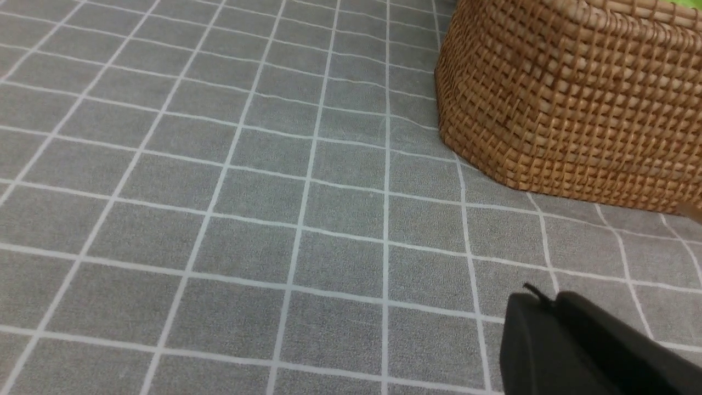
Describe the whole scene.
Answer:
A brown woven basket sits at the upper right on a grey cloth with a grid of pale lines, and a bit of bright green shows at its top. A dark gripper tip pokes in from the lower right. The rest of the cloth in view is empty.
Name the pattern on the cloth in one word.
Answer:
Grid
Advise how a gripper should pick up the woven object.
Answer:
Grip the rim gently, keeping it level.
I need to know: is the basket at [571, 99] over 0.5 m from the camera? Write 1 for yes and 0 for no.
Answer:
0
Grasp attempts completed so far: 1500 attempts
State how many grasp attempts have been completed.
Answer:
So far, 1500 grasp attempts have been completed.
